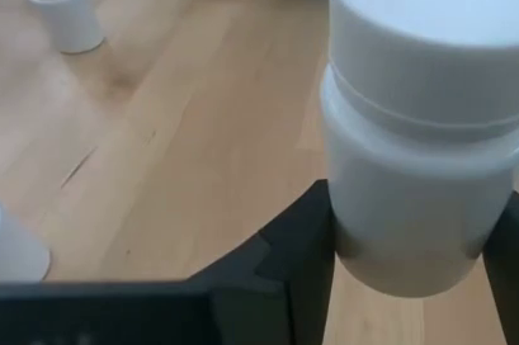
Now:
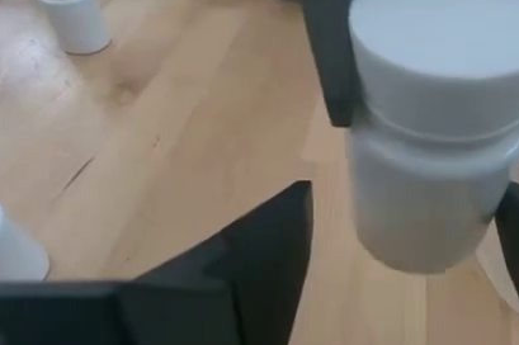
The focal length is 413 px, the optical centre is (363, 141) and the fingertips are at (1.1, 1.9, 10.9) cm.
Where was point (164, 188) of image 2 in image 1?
[161, 182]
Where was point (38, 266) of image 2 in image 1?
[39, 262]
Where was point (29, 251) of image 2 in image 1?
[30, 247]
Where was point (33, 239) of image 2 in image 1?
[34, 235]
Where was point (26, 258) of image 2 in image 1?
[26, 253]
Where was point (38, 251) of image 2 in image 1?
[39, 247]
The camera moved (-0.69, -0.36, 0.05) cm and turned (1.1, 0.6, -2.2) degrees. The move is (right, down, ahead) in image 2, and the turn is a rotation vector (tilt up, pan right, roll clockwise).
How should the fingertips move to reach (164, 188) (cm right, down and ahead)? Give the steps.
Match in image 1: (161, 182)
Lens distortion: small
With the camera's turn undone = (161, 182) rotated by (-1.1, -0.6, 2.2) degrees = (154, 182)
Shift in x = 154 - 164 = -10 px
Pixels from centre = 154 - 363 = -209 px
Depth = (focal length * move right - pixels from centre * move ahead) / shift = (413 * (-0.69) - (-209) * 0.05) / (-10) = (-284.97 - (-10.45)) / (-10) = -274.52 / (-10) = 27.5 cm
Right of the camera = (x - centre x) * depth / focal length = (164 - 363) * 27.5 / 413 = -13.3 cm
Down from the camera = (y - centre y) * depth / focal length = (188 - 141) * 27.5 / 413 = 3.1 cm
Offset = (right, down, depth) - fingertips = (-13.3, 3.1, 27.5) - (1.1, 1.9, 10.9) = (-14.4, 1.2, 16.6) cm
Is that point where the fingertips would close? no
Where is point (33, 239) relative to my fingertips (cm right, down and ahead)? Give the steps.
Match in image 1: (34, 235)
Lens distortion: small
With the camera's turn undone = (34, 235) rotated by (-1.1, -0.6, 2.2) degrees = (22, 231)
Shift in x = 22 - 33 = -11 px
Pixels from centre = 22 - 363 = -341 px
Depth = (focal length * move right - pixels from centre * move ahead) / shift = (413 * (-0.69) - (-341) * 0.05) / (-11) = (-284.97 - (-17.05)) / (-11) = -267.92 / (-11) = 24.4 cm
Right of the camera ~ -19.7 cm
Down from the camera ~ 5.8 cm
Offset = (right, down, depth) - fingertips = (-19.7, 5.8, 24.4) - (1.1, 1.9, 10.9) = (-20.8, 3.9, 13.5) cm
Is that point where the fingertips would close? no
